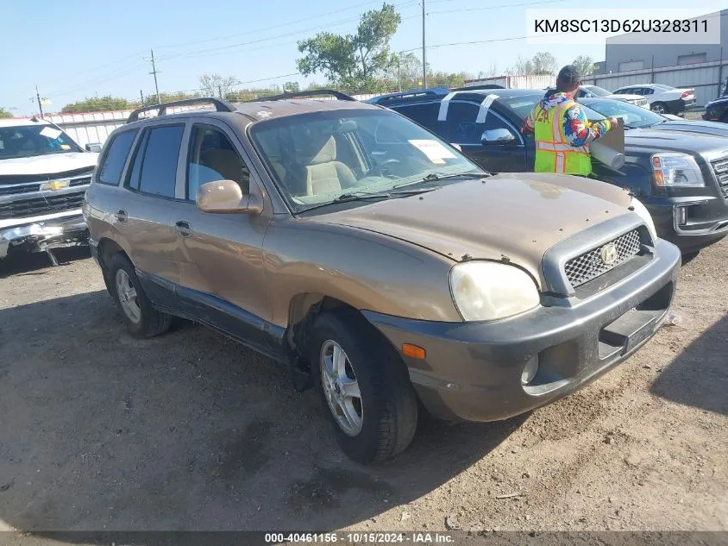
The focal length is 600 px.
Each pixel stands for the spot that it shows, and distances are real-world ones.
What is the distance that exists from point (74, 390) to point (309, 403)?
188cm

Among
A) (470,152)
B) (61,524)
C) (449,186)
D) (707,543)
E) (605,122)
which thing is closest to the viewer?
(707,543)

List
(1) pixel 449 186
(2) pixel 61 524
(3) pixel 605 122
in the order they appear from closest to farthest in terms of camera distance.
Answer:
(2) pixel 61 524 → (1) pixel 449 186 → (3) pixel 605 122

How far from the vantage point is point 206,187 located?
10.9 feet

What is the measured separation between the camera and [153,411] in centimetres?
401

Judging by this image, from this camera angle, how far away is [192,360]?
4757 millimetres

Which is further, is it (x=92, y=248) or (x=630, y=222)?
(x=92, y=248)

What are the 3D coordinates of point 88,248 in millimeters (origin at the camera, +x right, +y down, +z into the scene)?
(-4237, -371, 9278)

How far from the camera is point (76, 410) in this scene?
163 inches

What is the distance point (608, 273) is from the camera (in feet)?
9.74

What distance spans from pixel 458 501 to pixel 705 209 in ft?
12.7

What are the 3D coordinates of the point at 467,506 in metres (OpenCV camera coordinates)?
(0.47, 1.06, 2.74)

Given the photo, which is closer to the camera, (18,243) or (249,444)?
(249,444)

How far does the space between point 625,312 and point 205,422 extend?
2534mm

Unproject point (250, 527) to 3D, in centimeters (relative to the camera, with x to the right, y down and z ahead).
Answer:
(-52, 117, 278)

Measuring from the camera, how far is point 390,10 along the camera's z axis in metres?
57.7

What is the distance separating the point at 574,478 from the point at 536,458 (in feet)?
0.75

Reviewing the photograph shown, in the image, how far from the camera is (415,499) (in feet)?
9.32

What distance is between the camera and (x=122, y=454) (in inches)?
139

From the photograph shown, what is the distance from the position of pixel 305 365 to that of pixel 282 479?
67 centimetres

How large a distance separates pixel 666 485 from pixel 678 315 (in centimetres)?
217

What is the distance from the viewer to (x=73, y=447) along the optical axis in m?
3.68

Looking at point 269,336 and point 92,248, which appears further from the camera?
point 92,248
